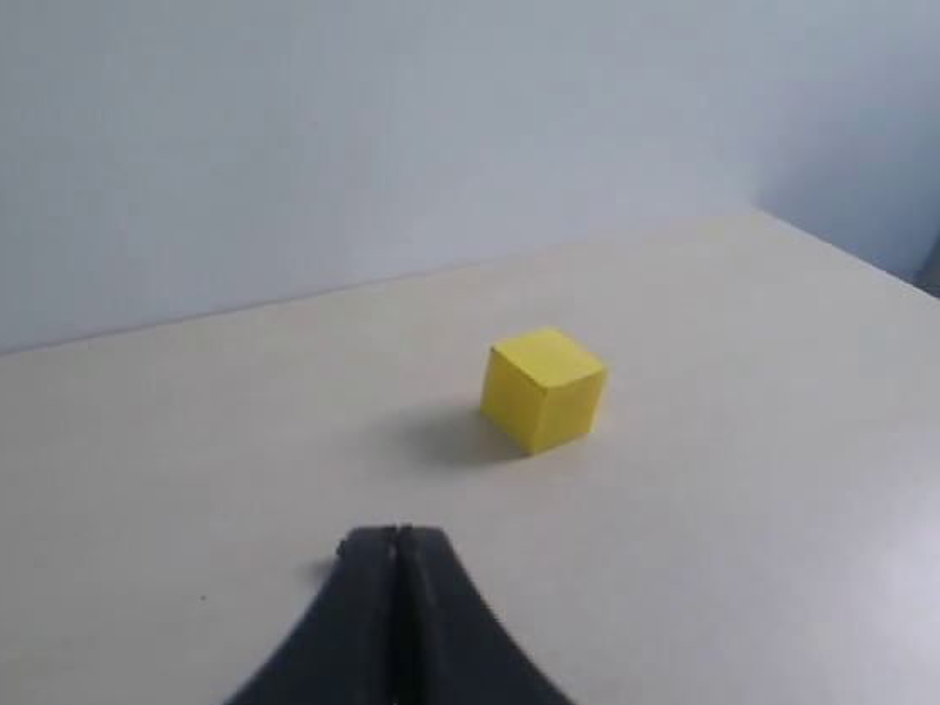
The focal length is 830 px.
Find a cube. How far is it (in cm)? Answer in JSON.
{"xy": [545, 388], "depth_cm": 57.1}
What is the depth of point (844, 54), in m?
0.97
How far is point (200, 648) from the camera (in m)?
0.44
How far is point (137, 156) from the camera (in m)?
0.60
